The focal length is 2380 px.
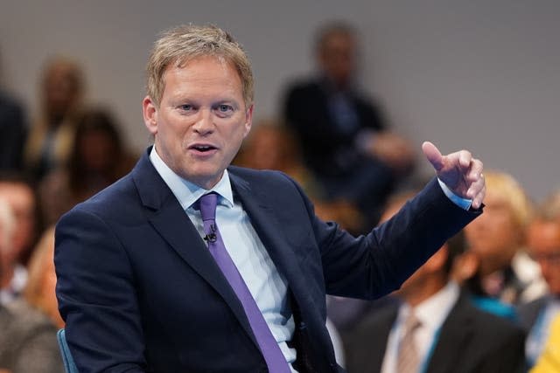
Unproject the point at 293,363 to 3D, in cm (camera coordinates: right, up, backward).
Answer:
(3, -38, -514)

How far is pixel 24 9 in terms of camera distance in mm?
17281

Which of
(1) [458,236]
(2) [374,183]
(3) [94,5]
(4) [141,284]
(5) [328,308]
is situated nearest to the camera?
(4) [141,284]

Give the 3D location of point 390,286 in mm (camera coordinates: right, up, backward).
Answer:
(258, -234, -5535)

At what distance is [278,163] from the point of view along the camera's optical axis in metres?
14.3

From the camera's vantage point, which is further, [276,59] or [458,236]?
[276,59]

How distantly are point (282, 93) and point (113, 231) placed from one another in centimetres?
1122

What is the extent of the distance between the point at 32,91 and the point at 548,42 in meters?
4.23

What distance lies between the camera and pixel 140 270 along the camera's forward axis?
4.78 m

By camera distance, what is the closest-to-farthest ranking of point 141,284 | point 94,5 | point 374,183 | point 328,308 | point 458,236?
point 141,284
point 458,236
point 328,308
point 374,183
point 94,5

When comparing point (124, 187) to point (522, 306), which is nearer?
point (124, 187)

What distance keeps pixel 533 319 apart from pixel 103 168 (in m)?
5.75

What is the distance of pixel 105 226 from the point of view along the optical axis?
4770 mm

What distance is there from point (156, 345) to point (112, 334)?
142 mm

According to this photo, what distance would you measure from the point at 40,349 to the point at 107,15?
8623mm

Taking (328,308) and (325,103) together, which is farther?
(325,103)

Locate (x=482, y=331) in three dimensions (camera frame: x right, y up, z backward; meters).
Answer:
(0.72, -0.52, -8.48)

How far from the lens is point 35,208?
11.5 meters

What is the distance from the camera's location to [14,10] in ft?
56.8

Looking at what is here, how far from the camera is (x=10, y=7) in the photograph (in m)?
17.3

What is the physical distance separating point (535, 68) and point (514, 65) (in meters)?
0.15

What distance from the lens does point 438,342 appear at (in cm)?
851

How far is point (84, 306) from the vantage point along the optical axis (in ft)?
15.4
